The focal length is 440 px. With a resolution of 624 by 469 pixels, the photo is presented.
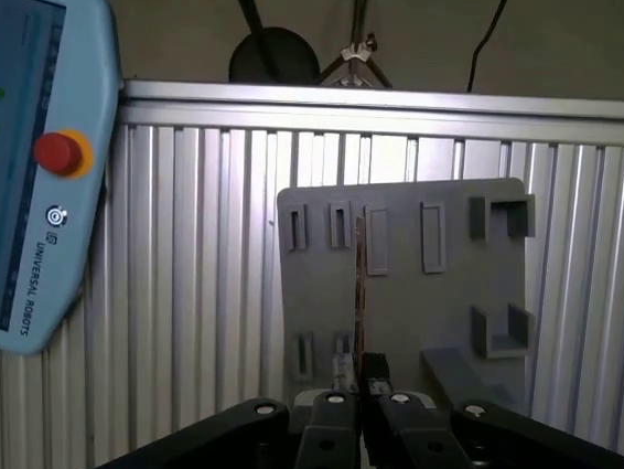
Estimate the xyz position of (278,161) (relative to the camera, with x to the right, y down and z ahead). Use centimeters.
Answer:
(-2.8, -6.1, 37.2)

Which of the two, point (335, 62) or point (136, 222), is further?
point (335, 62)

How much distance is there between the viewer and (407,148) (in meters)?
0.368

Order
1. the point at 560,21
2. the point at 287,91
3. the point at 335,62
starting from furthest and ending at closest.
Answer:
1. the point at 560,21
2. the point at 335,62
3. the point at 287,91

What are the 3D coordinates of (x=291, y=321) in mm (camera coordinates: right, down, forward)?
(-17, 75, 372)

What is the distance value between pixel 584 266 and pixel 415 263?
0.490 feet

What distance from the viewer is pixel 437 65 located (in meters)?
1.200

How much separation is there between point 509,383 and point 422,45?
1057 millimetres

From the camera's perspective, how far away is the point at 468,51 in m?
1.194

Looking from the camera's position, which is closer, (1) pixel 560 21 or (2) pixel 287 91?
(2) pixel 287 91

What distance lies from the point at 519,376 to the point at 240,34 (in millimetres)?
1179

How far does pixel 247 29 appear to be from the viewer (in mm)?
1247

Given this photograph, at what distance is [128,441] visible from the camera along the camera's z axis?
0.391 metres

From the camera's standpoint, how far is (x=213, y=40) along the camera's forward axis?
1253mm

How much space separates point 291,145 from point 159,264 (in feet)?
0.506

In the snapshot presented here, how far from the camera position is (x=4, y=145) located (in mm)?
346

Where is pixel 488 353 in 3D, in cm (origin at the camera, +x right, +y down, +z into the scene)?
(13.8, 9.3, 33.2)

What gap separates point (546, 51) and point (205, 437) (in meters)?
1.405

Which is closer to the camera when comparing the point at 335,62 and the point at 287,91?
the point at 287,91

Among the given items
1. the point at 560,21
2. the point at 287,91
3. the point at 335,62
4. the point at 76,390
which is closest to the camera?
the point at 287,91

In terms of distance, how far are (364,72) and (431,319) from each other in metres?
0.645

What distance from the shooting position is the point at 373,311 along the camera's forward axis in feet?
1.211

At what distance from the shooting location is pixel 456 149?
36.7 cm
